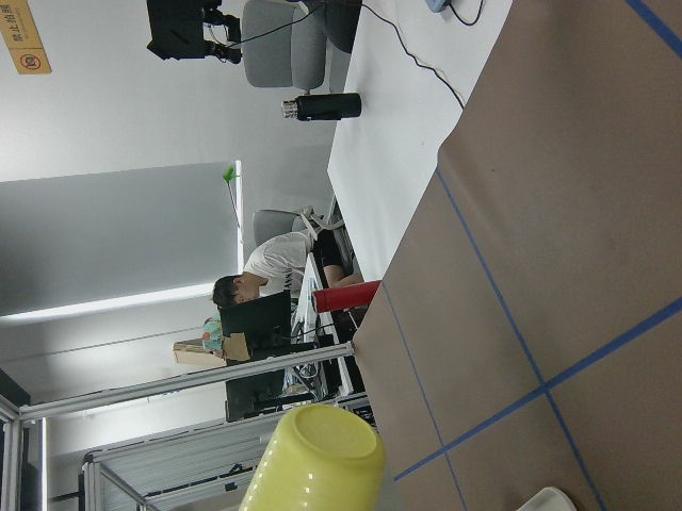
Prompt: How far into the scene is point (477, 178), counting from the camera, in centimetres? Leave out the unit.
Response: 74.0

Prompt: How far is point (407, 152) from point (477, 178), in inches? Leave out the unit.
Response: 18.6

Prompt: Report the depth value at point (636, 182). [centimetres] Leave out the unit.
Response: 48.2

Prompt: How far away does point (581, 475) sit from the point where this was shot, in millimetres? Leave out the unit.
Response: 619

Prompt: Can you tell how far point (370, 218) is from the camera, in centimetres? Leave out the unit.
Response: 150.1

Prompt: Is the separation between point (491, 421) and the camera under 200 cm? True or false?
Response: true

